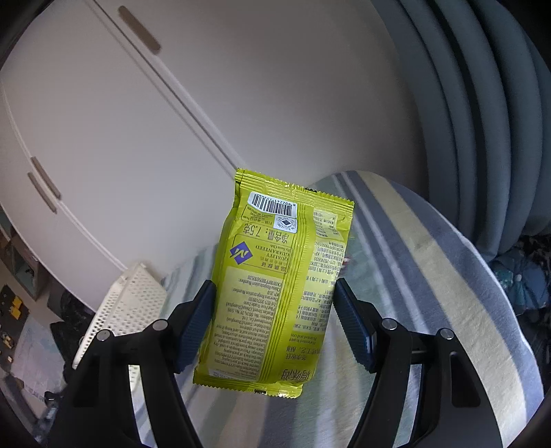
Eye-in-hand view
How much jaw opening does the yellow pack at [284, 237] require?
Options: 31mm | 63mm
63mm
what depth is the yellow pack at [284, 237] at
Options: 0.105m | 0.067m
0.105m
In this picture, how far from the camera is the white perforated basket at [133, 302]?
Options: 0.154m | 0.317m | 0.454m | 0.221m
0.317m
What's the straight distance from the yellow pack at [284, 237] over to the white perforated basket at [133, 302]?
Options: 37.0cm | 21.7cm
37.0cm
